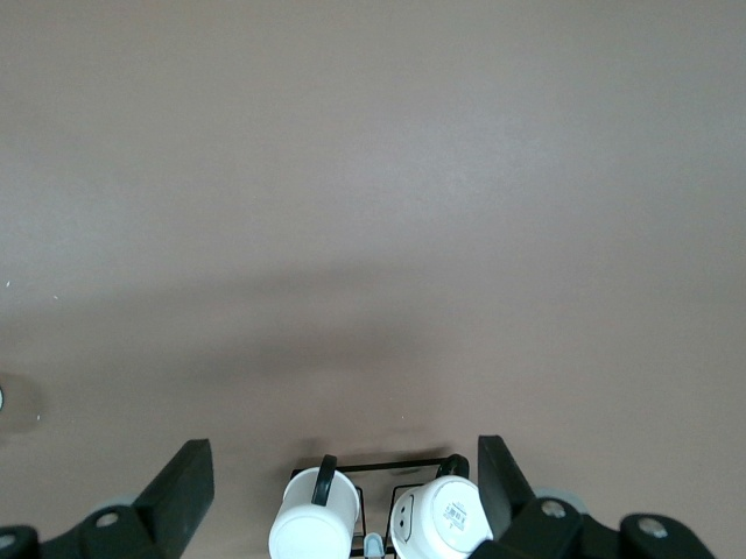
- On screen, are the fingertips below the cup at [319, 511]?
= no
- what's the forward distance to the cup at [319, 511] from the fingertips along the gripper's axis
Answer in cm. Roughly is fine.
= 28
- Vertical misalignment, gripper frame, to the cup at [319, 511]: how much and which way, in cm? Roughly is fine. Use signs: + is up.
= -22
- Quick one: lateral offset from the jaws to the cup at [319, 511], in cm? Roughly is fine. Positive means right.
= -5
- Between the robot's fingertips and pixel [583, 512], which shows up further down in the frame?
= pixel [583, 512]
